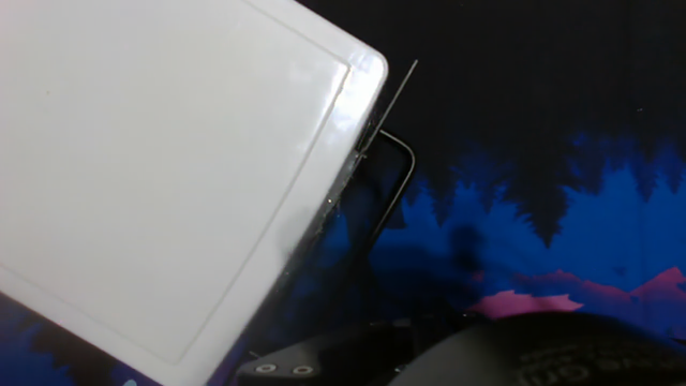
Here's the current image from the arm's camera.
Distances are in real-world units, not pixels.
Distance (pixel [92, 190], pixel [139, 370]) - 3.2 inches
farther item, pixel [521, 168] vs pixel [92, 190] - pixel [521, 168]
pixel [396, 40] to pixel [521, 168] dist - 5.9 inches
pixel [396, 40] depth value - 15.9 inches
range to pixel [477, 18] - 15.8 inches
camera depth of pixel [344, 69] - 8.2 inches
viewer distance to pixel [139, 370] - 8.4 inches
